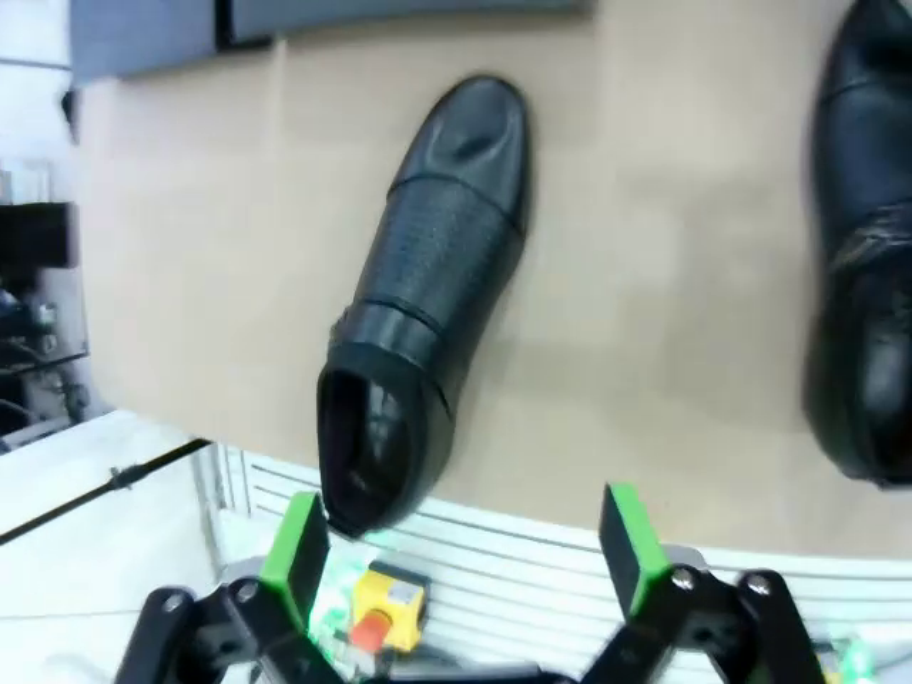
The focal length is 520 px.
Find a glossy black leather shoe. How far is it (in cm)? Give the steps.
Pixel: (451, 234)
Edge pixels: (358, 284), (482, 328)
Apparent size = sqrt((482 - 358)**2 + (328 - 284)**2) = 132 px
Physical size ~ 7.1 cm
Distance from the camera = focal length * physical size / apparent size = 520 * 7.1 / 132 = 28.0 cm
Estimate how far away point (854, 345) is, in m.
0.187
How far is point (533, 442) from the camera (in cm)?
33.3
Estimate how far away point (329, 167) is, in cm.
33.4
